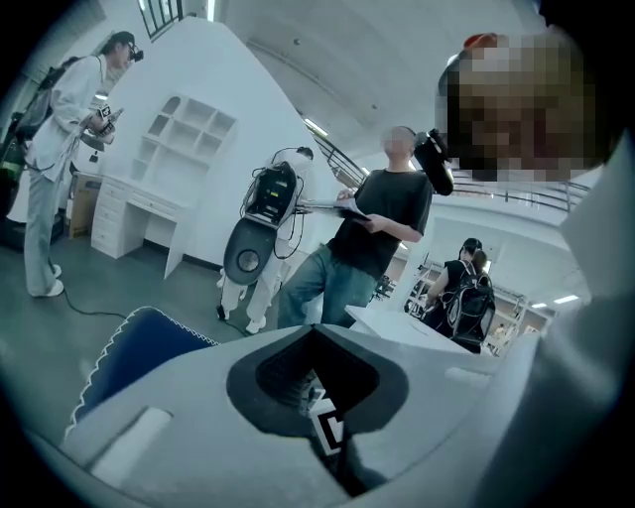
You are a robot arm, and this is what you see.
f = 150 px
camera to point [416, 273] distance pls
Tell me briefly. 2.50 m from the camera.
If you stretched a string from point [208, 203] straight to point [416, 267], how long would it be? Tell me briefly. Looks like 3.51 m.
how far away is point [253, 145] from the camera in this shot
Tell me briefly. Somewhere near 1.64 m.
